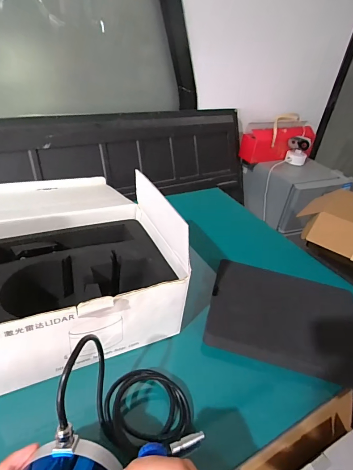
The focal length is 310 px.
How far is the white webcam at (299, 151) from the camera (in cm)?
135.8
